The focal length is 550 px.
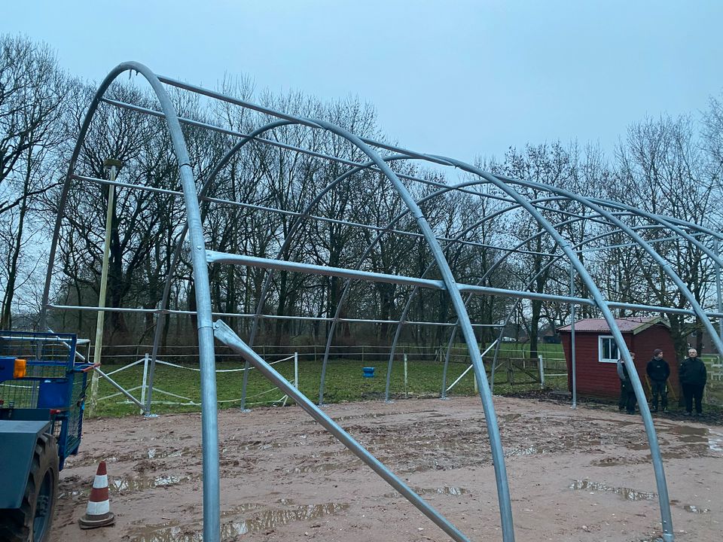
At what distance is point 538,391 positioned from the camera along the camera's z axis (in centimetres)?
1585

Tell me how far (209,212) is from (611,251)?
14.9 meters

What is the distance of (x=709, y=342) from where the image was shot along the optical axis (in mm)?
28875

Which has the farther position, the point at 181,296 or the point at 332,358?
the point at 181,296

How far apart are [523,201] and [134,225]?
18.7 meters

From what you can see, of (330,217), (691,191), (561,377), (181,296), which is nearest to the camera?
(691,191)

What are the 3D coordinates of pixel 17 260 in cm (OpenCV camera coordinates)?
(-1287, -41, 2045)

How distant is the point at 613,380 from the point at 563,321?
39.8ft

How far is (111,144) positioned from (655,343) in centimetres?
1953

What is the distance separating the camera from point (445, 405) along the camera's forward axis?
12773mm

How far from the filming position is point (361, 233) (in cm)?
2400

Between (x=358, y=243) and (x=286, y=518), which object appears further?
(x=358, y=243)

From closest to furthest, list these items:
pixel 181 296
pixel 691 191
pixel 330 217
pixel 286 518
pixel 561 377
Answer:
pixel 286 518
pixel 691 191
pixel 561 377
pixel 330 217
pixel 181 296

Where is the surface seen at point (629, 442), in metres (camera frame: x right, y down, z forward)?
(4.35, 2.78, 8.88)

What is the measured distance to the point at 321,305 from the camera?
27969 mm

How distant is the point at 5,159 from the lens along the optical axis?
18.9m

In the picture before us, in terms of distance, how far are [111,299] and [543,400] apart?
669 inches

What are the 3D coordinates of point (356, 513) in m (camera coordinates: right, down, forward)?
(-0.05, 2.31, 5.21)

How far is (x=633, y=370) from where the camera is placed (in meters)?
4.86

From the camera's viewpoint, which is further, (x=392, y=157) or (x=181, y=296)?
(x=181, y=296)

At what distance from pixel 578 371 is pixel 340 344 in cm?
1109

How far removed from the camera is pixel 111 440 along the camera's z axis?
8.14 metres

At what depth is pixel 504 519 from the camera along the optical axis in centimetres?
331
